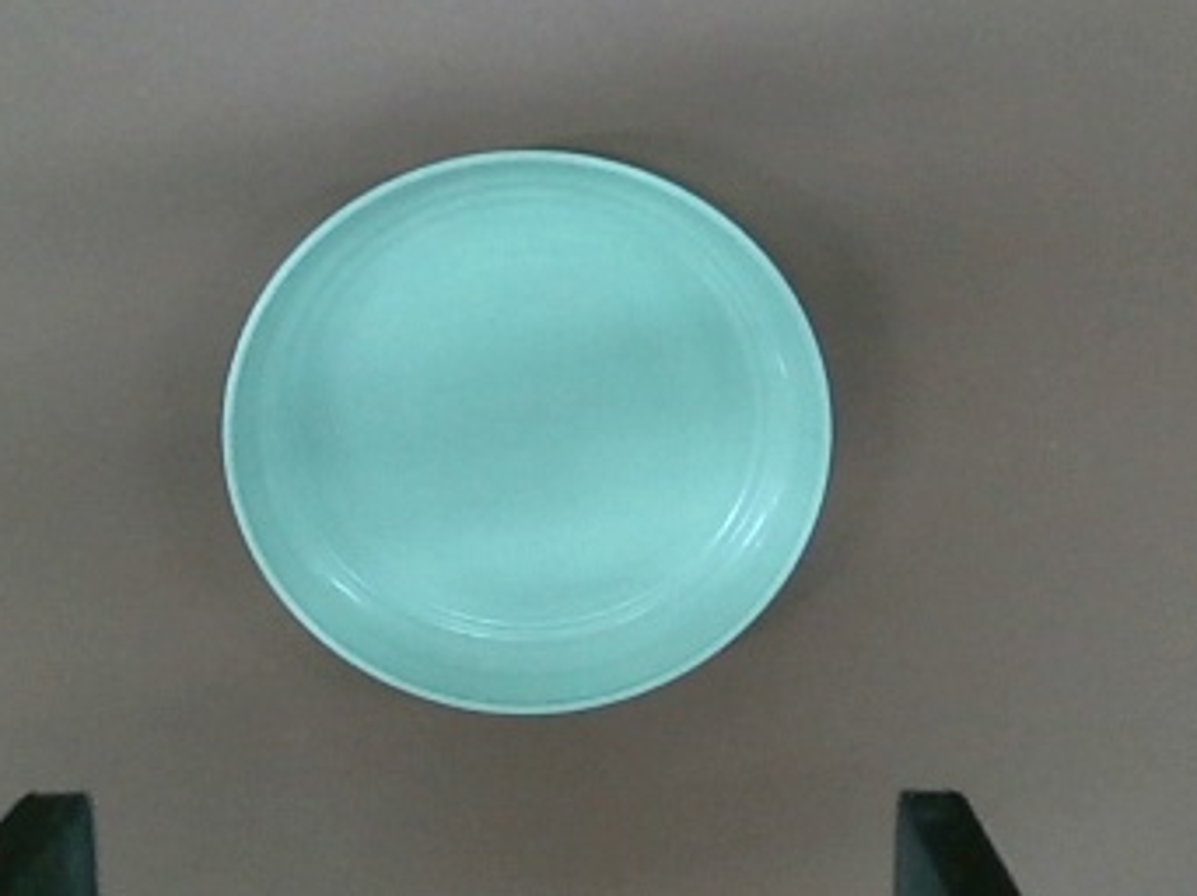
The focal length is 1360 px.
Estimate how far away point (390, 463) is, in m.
0.463
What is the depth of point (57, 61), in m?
0.426
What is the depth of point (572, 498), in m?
0.470
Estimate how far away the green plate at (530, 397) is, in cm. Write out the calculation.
Physical size ~ 19.6 cm
Edge pixels: (225, 432), (827, 432)
Apparent size = 827 - 225 = 602 px
Distance = focal length * physical size / apparent size = 1360 * 19.6 / 602 = 44.3 cm
